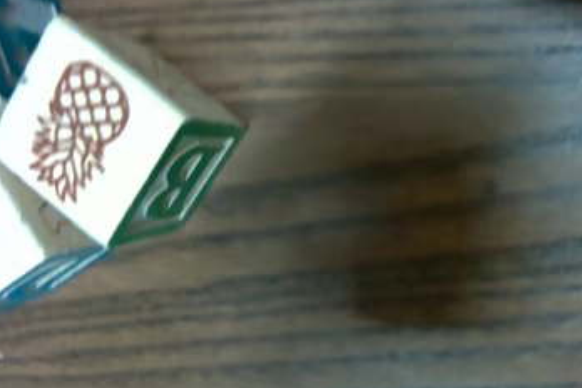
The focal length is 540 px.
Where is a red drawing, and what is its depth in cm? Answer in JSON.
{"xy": [84, 126], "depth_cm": 9.5}
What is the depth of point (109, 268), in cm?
13.4
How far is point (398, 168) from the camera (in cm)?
11.5
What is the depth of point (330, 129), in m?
0.117
